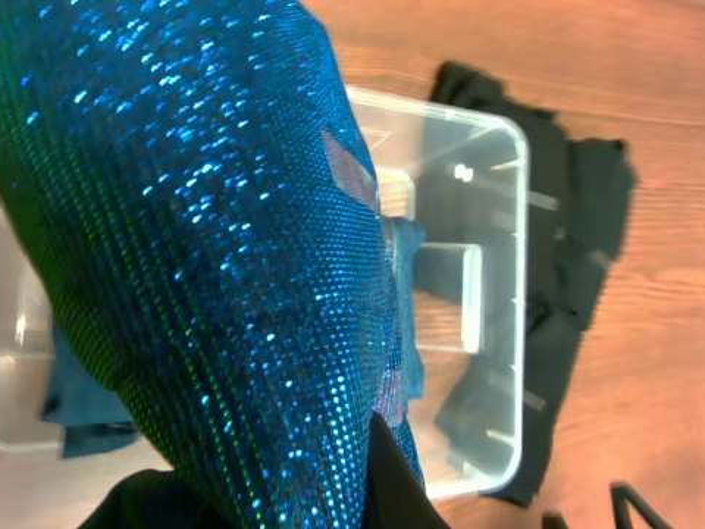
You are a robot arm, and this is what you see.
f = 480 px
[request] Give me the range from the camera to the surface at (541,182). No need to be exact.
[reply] ~50 cm
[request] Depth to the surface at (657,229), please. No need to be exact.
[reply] ~67 cm
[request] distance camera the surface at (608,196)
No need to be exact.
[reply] ~56 cm
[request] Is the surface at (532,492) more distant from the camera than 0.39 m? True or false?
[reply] true
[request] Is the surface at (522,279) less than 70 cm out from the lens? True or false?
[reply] true
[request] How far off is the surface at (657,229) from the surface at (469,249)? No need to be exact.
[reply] ~41 cm
